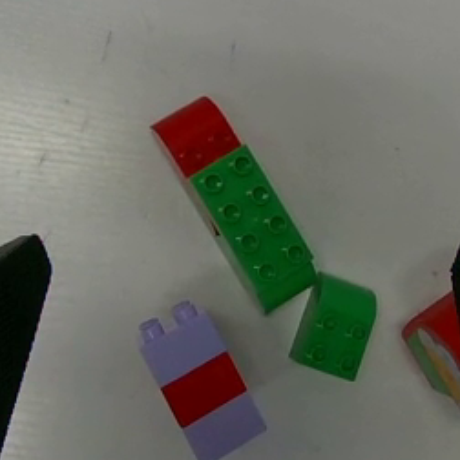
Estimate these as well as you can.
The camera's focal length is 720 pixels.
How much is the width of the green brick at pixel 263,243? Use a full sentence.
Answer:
The green brick at pixel 263,243 has a width of 32 mm.
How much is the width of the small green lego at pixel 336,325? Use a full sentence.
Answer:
The small green lego at pixel 336,325 has a width of 34 mm.
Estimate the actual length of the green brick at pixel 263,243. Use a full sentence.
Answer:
End to end, the green brick at pixel 263,243 spans about 74 mm.
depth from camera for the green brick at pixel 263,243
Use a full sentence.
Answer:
Relative to the camera, the green brick at pixel 263,243 sits at a depth of 331 mm.
